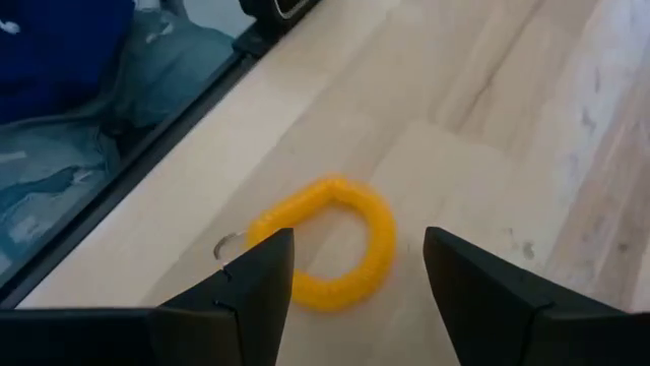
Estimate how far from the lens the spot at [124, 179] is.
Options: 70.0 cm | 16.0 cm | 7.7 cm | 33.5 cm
16.0 cm
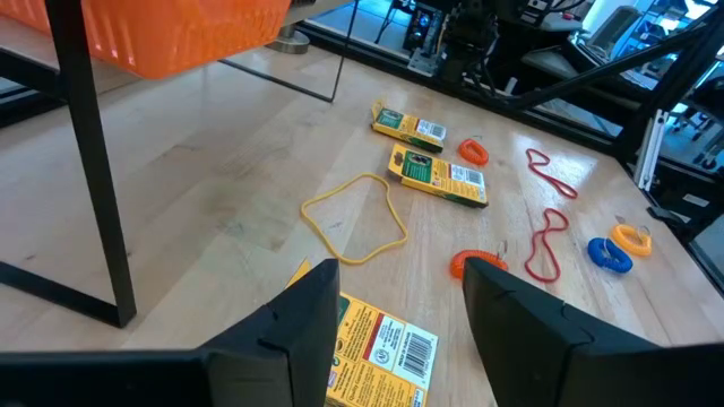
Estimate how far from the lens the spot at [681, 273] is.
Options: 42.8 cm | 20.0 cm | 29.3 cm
42.8 cm
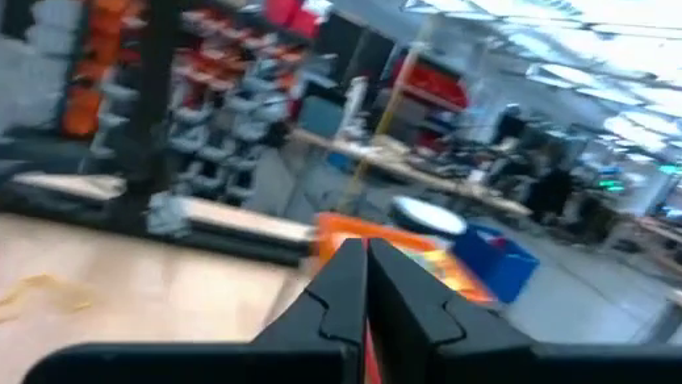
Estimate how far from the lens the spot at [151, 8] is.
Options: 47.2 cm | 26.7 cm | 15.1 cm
47.2 cm
